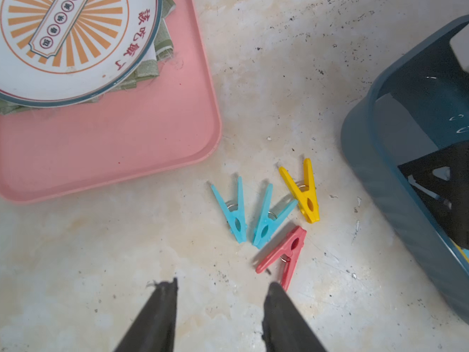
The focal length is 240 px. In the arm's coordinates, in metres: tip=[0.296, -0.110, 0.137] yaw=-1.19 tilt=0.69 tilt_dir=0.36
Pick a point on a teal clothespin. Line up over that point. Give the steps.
Teal clothespin: at (235, 216)
Where the gripper would land: (209, 243)
Offset right in the picture ~ 0.023 m
Offset up in the picture ~ 0.023 m
Picture right, in the arm's axes = (cos(yaw), sin(yaw)) = (cos(-1.19), sin(-1.19)) = (0.372, -0.928)
Picture up, in the arm's axes = (-sin(yaw), cos(yaw)) = (0.928, 0.372)
Move = offset right * picture right + offset up * picture up = 0.023 * (0.372, -0.928) + 0.023 * (0.928, 0.372) = (0.030, -0.013) m
Goal = tip + move = (0.296, -0.110) + (0.030, -0.013) = (0.326, -0.123) m
Distance to move = sqrt(0.030**2 + (-0.013)**2) = 0.033 m
Lined up to begin with (within 0.02 m)? 0.033 >= 0.02, so no
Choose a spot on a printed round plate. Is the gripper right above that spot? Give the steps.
Printed round plate: at (49, 1)
Where the gripper would land: (209, 243)
Offset right in the picture ~ -0.159 m
Offset up in the picture ~ 0.219 m
Picture right, in the arm's axes = (cos(yaw), sin(yaw)) = (cos(-1.19), sin(-1.19)) = (0.372, -0.928)
Picture up, in the arm's axes = (-sin(yaw), cos(yaw)) = (0.928, 0.372)
Move = offset right * picture right + offset up * picture up = -0.159 * (0.372, -0.928) + 0.219 * (0.928, 0.372) = (0.144, 0.229) m
Goal = tip + move = (0.296, -0.110) + (0.144, 0.229) = (0.440, 0.119) m
Distance to move = sqrt(0.144**2 + 0.229**2) = 0.271 m
Lined up (within 0.02 m)? 0.271 >= 0.02, so no
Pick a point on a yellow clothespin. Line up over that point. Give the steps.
Yellow clothespin: at (306, 197)
Where the gripper would land: (209, 243)
Offset right in the picture ~ 0.087 m
Offset up in the picture ~ 0.039 m
Picture right, in the arm's axes = (cos(yaw), sin(yaw)) = (cos(-1.19), sin(-1.19)) = (0.372, -0.928)
Picture up, in the arm's axes = (-sin(yaw), cos(yaw)) = (0.928, 0.372)
Move = offset right * picture right + offset up * picture up = 0.087 * (0.372, -0.928) + 0.039 * (0.928, 0.372) = (0.069, -0.066) m
Goal = tip + move = (0.296, -0.110) + (0.069, -0.066) = (0.365, -0.176) m
Distance to move = sqrt(0.069**2 + (-0.066)**2) = 0.095 m
Lined up to begin with (within 0.02 m)? 0.095 >= 0.02, so no
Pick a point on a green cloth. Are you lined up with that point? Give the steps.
Green cloth: at (146, 72)
Where the gripper would land: (209, 243)
Offset right in the picture ~ -0.062 m
Offset up in the picture ~ 0.151 m
Picture right, in the arm's axes = (cos(yaw), sin(yaw)) = (cos(-1.19), sin(-1.19)) = (0.372, -0.928)
Picture up, in the arm's axes = (-sin(yaw), cos(yaw)) = (0.928, 0.372)
Move = offset right * picture right + offset up * picture up = -0.062 * (0.372, -0.928) + 0.151 * (0.928, 0.372) = (0.117, 0.114) m
Goal = tip + move = (0.296, -0.110) + (0.117, 0.114) = (0.413, 0.004) m
Distance to move = sqrt(0.117**2 + 0.114**2) = 0.163 m
Lined up (within 0.02 m)? 0.163 >= 0.02, so no
